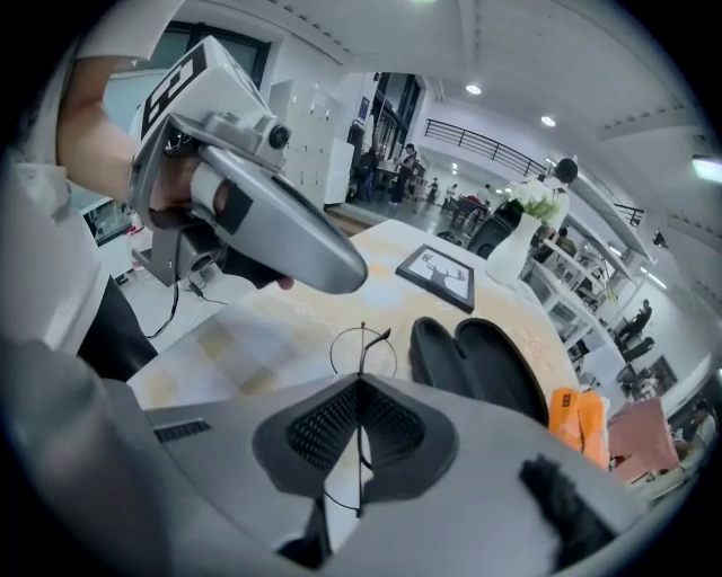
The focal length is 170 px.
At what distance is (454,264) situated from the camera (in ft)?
1.333

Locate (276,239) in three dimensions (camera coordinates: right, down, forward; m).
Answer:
(-0.042, -0.024, 0.075)

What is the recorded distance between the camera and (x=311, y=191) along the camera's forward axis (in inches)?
85.77

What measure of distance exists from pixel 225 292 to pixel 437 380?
159.6 cm

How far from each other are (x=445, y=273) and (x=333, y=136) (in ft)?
8.976

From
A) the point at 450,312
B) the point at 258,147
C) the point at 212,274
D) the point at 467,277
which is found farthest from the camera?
the point at 212,274

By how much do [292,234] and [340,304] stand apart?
155 millimetres

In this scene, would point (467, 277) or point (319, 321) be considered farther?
point (467, 277)

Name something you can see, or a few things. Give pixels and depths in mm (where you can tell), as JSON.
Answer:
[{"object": "glasses", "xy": [362, 345]}, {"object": "case", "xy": [480, 367], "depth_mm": 172}]

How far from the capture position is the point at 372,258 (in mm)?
347

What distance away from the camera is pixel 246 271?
0.117 meters

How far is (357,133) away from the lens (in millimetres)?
2336

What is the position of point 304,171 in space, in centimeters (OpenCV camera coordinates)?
(-78.5, -154.5, 188.0)

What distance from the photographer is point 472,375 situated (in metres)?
0.157

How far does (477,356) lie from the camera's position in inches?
7.23

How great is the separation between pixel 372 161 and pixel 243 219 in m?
3.711

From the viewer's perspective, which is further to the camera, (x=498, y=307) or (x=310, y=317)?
(x=498, y=307)

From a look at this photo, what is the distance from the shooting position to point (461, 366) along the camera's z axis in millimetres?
159
